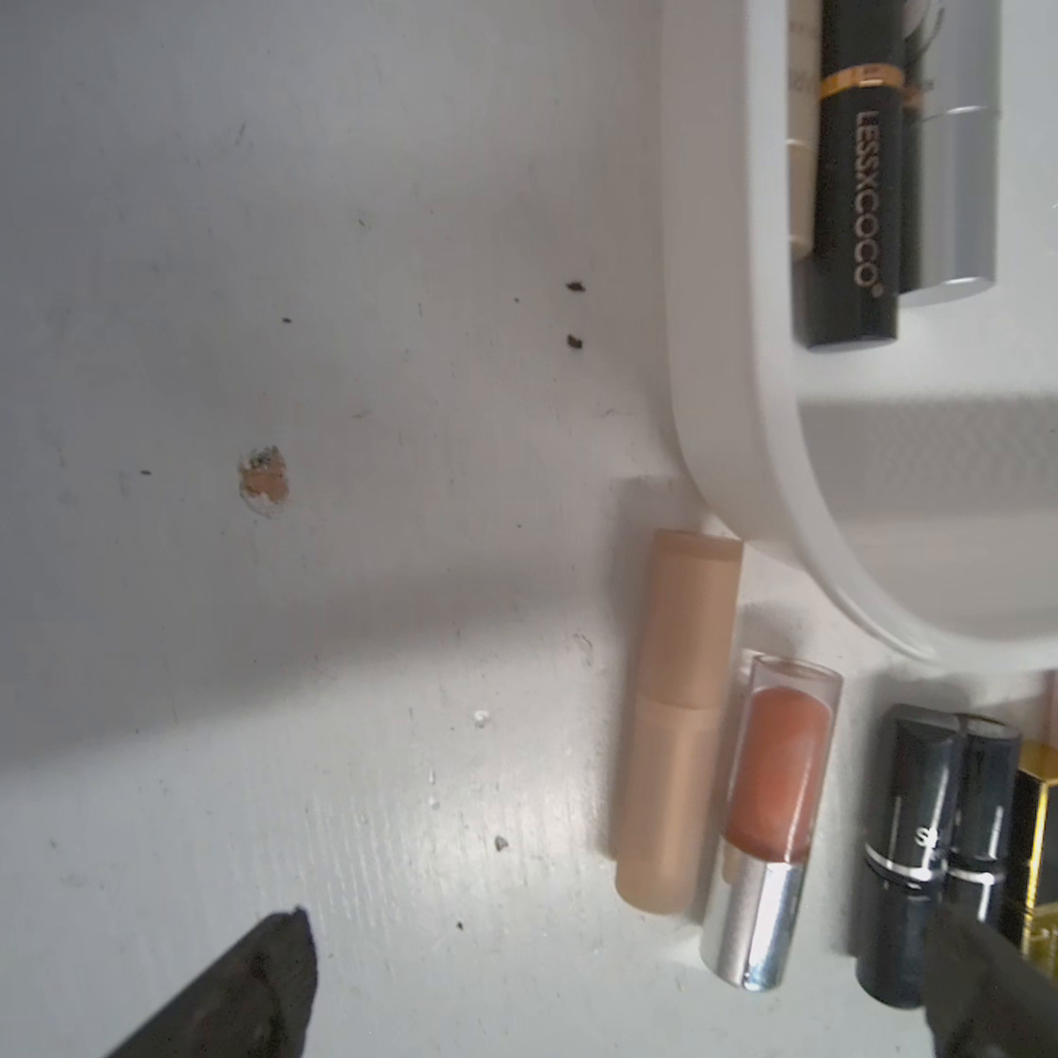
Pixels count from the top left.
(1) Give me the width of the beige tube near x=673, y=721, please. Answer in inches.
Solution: 0.8 in
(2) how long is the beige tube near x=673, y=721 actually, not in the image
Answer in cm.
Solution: 8.8 cm
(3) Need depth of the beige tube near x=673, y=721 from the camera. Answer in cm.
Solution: 15.0 cm
